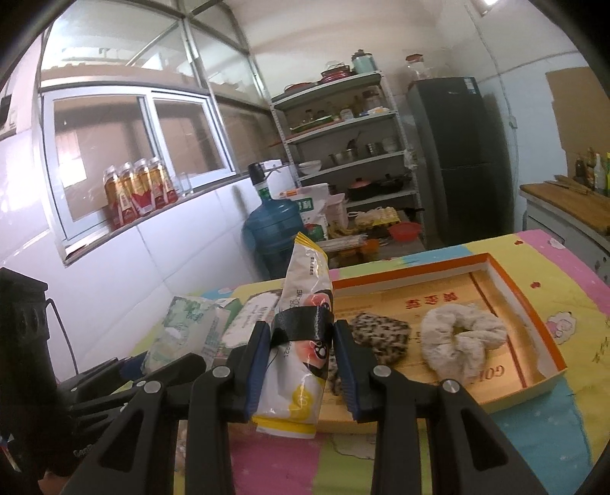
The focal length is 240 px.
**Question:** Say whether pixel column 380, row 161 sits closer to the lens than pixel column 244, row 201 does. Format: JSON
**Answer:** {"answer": false}

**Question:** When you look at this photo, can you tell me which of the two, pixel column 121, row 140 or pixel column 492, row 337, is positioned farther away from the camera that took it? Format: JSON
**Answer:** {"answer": "pixel column 121, row 140"}

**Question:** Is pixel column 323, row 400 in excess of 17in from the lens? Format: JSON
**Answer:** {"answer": false}

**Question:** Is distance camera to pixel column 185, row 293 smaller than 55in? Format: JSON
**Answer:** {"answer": true}

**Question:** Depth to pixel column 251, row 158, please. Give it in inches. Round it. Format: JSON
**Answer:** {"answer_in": 63}

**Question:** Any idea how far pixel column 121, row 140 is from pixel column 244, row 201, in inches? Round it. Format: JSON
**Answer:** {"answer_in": 27}

